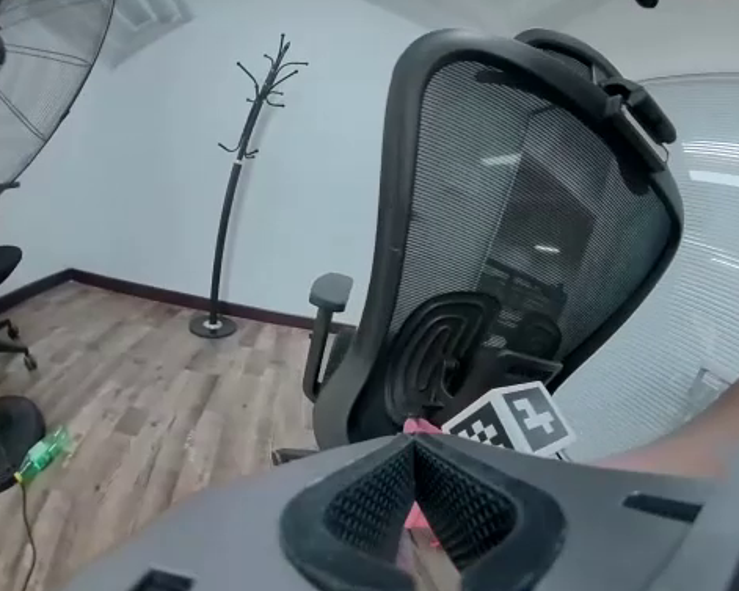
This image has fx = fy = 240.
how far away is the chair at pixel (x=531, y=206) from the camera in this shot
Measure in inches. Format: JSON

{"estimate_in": 9.2}

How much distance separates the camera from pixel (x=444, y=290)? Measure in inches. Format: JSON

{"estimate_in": 12.2}

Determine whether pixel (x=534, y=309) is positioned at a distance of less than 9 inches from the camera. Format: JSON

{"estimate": false}

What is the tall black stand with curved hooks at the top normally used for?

Hanging coats and hats

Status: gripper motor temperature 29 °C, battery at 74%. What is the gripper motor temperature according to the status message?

29 °C

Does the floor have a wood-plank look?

Yes, the floor has a wood-plank pattern.

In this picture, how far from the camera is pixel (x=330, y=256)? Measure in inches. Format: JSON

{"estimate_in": 63.4}

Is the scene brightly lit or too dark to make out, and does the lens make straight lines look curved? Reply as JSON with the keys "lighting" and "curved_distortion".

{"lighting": "brightly lit", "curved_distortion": true}

